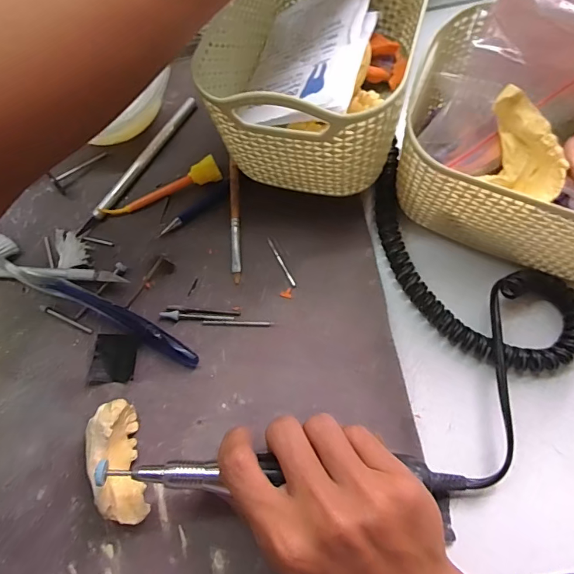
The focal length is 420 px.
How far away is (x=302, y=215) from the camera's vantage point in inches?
11.77

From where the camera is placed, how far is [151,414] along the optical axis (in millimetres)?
268

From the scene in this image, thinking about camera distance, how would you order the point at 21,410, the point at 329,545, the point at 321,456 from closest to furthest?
the point at 329,545
the point at 321,456
the point at 21,410

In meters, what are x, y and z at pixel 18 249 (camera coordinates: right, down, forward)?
(-0.192, -0.027, 0.300)

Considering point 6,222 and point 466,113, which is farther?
point 6,222

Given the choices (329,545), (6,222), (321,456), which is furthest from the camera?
(6,222)

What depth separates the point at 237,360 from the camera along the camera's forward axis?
27.3cm

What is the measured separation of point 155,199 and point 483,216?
218 millimetres

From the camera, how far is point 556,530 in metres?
0.24

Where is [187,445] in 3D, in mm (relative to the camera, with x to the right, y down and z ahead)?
(-61, 98, 261)

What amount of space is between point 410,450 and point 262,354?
4.19 inches

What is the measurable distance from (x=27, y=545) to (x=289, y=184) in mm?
271

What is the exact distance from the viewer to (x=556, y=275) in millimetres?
265

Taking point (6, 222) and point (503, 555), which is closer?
point (503, 555)

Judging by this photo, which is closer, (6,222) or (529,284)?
(529,284)

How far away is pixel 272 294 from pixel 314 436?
4.04 inches

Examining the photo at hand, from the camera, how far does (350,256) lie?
0.943ft

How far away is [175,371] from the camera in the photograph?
0.897 feet

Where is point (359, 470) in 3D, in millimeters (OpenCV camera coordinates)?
(35, 88, 201)

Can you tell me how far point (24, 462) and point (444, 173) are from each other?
11.87 inches

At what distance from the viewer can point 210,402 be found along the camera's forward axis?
267 mm

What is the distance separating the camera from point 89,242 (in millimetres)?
297

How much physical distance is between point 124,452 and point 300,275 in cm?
15.6
